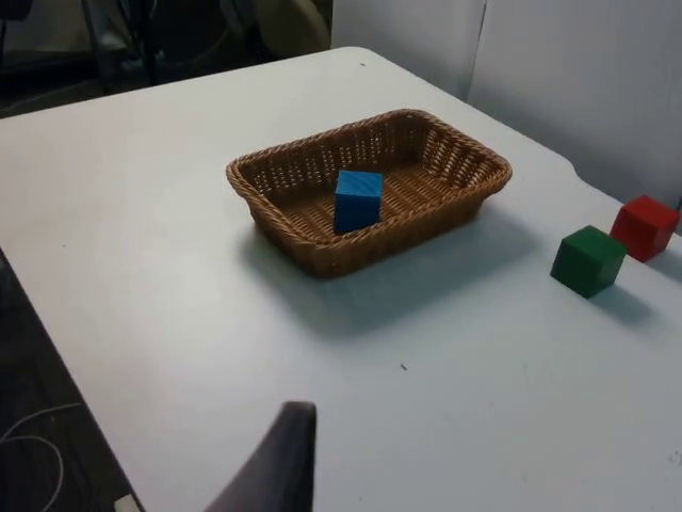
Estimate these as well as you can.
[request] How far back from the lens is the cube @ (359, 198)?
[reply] Approx. 70.0 cm.
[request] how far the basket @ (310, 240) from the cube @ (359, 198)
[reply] Approx. 9.8 cm.
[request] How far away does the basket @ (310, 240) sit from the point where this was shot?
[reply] Approx. 63.1 cm.
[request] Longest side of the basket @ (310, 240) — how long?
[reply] Approx. 29.8 cm.
